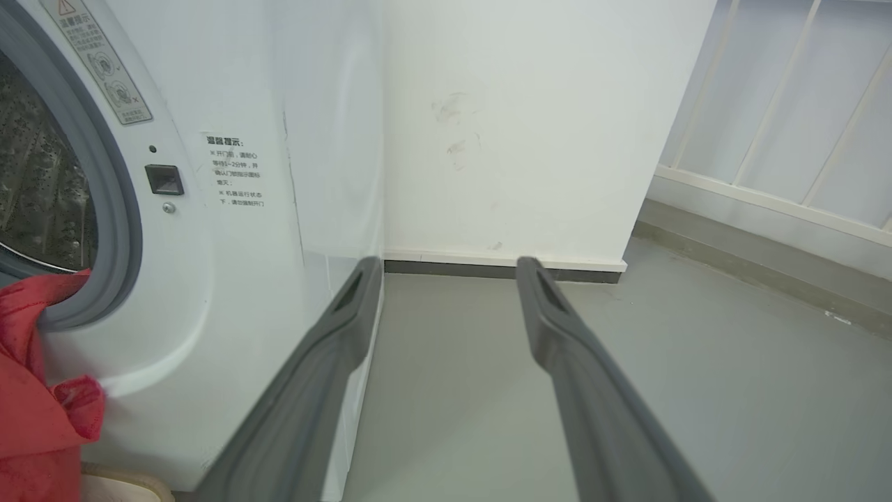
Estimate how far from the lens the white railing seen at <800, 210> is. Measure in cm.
around 117.4 centimeters
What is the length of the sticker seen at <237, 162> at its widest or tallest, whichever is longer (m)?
around 0.049 meters
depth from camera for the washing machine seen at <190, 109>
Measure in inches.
around 8.1 inches
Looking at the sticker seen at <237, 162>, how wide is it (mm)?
around 35 millimeters
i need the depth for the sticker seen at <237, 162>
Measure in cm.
around 22.5 centimeters
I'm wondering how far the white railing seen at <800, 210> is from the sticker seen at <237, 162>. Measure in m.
around 1.694 meters
